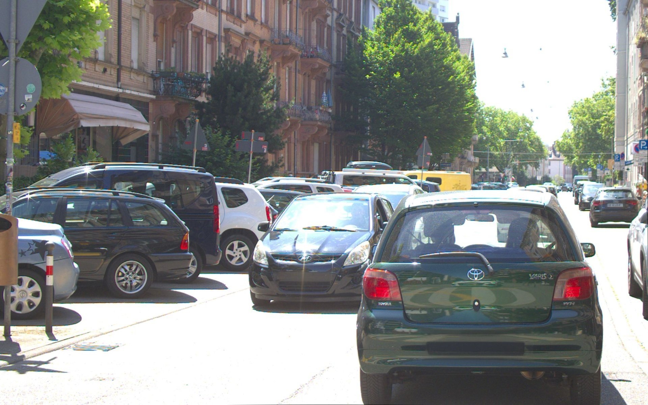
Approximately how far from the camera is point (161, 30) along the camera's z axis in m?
42.3

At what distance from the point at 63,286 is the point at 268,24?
145 ft

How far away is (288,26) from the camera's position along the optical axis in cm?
6012

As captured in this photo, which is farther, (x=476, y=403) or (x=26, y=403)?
(x=26, y=403)

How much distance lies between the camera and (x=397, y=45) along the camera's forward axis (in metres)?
72.8

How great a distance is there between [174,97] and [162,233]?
28.0m

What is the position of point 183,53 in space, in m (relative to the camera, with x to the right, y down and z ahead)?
(-5.38, -5.60, 44.96)

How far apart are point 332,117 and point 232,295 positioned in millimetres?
51902

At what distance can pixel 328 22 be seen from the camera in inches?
2733

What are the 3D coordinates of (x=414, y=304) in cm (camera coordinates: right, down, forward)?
(59, 67, 738)

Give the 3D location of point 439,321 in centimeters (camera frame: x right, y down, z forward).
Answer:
(74, 77, 727)

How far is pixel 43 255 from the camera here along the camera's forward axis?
11.7 m

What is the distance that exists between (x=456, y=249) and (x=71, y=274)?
235 inches

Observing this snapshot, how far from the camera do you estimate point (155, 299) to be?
15935 millimetres

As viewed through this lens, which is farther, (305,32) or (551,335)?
(305,32)

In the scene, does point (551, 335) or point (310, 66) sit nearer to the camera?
point (551, 335)

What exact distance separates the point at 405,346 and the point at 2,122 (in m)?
20.5

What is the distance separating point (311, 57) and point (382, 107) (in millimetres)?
12469

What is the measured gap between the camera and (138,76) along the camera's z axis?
40.1 m

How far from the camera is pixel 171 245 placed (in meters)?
16.0

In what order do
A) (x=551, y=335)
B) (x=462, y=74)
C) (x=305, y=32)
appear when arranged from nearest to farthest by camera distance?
(x=551, y=335), (x=305, y=32), (x=462, y=74)

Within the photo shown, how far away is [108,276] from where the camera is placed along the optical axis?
15.6 meters

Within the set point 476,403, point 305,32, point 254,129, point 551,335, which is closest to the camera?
point 551,335
